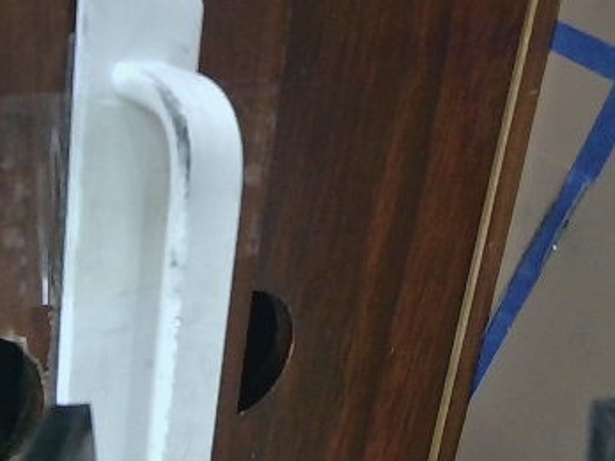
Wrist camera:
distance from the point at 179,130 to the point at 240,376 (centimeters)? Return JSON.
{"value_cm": 9.8}
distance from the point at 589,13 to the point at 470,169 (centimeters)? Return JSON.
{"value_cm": 6.2}
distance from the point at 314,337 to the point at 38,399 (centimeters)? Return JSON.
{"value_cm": 8.6}
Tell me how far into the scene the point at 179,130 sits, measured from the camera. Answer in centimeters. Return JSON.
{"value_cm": 15.5}
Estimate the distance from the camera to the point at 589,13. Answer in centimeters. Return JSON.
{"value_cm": 26.5}
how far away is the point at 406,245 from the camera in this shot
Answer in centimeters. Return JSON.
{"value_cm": 26.3}
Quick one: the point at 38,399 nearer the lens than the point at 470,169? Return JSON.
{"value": true}
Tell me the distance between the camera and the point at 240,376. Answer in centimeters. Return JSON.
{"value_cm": 23.2}
